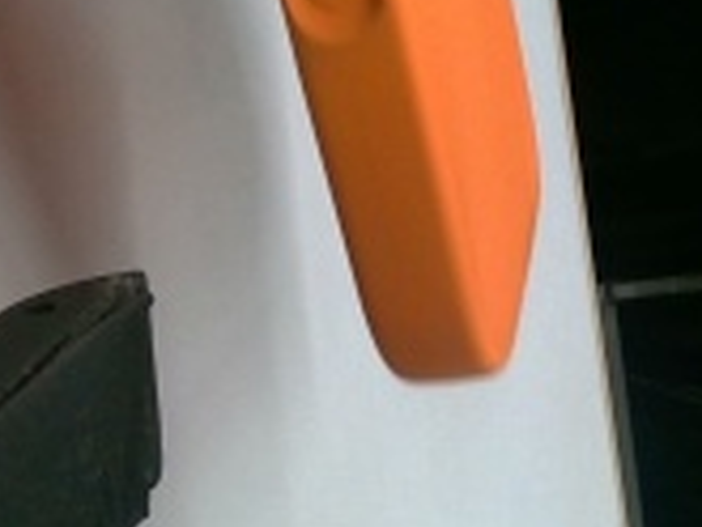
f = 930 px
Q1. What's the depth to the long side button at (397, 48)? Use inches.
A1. around 3.2 inches

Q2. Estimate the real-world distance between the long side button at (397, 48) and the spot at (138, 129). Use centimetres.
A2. around 9.6 centimetres

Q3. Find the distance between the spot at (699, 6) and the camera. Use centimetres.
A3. around 149.6 centimetres

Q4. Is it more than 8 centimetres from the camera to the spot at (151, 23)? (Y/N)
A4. Y

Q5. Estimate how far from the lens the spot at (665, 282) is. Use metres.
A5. around 1.502 metres

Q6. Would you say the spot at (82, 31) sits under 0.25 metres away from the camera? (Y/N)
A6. Y

